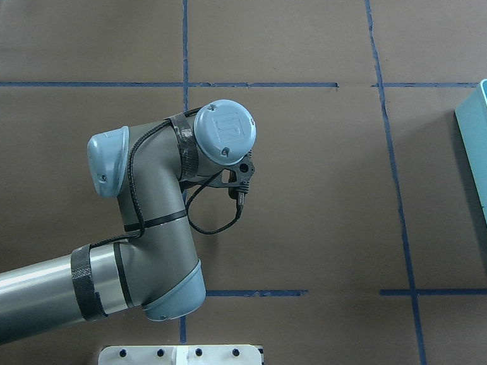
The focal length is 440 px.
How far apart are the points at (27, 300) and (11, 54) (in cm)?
61.5
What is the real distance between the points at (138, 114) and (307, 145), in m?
0.34
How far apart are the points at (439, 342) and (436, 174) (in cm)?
29.2
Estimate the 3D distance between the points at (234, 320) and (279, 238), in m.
0.16
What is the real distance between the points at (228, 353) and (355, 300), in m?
0.23
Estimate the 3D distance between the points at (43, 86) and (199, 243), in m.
0.44
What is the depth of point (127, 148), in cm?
48.9
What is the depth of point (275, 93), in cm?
89.3
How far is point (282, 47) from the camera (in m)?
0.93
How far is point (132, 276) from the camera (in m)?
0.48
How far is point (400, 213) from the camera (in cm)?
80.7
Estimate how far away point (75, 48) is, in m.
0.93
